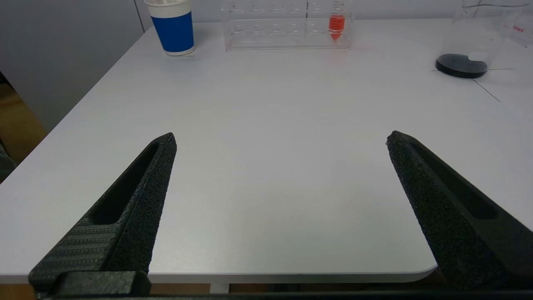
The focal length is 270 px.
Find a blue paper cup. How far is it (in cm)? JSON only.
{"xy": [172, 26], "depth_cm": 46.2}
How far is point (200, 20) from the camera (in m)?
0.655
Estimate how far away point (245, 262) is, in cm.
21.9
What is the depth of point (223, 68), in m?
0.468
